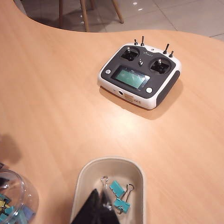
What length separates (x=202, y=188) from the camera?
37.4 cm

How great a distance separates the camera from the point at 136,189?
0.378 meters

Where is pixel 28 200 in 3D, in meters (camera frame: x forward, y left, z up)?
(0.381, 0.148, -0.156)

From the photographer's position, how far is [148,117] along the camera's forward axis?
1.565ft

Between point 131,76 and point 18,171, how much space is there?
317 millimetres

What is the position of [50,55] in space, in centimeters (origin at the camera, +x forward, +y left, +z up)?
(66.0, 19.0, 17.3)

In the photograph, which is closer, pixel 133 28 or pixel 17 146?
pixel 17 146

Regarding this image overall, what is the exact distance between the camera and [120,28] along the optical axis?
205.9 cm

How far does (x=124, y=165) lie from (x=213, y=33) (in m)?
1.854

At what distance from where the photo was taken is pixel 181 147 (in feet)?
1.391

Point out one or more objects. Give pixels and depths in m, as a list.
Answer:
- remote controller (140, 77): 0.490 m
- clips (119, 195): 0.375 m

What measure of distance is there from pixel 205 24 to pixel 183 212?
6.470ft

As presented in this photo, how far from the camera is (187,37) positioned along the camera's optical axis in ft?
2.074

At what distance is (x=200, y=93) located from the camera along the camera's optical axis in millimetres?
501

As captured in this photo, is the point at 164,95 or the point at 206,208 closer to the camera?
the point at 206,208

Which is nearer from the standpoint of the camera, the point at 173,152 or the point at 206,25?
the point at 173,152

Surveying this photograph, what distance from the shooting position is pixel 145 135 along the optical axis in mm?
452

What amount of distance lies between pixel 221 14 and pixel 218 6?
0.142m
